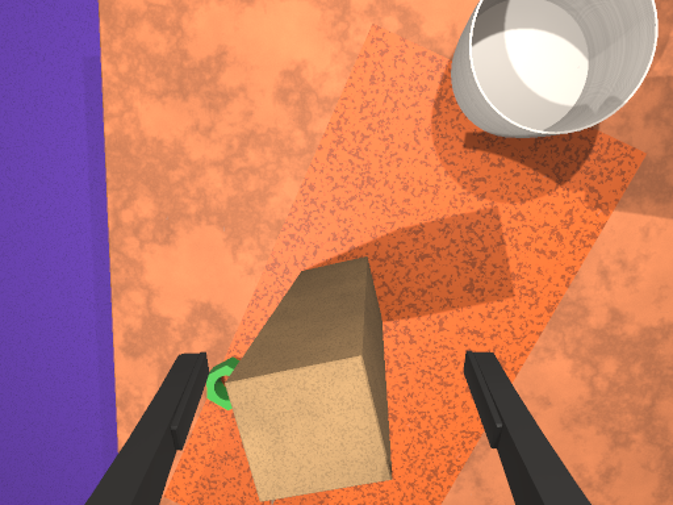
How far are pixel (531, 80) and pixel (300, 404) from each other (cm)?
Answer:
31.9 centimeters
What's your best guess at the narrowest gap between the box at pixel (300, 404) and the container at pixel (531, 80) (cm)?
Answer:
14.0 centimeters
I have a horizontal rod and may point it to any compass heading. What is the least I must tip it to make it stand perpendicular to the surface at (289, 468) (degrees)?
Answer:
90°
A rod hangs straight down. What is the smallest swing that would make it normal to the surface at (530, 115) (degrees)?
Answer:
0°
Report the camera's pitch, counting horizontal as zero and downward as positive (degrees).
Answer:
79°
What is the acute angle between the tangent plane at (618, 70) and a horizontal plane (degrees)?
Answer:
88°
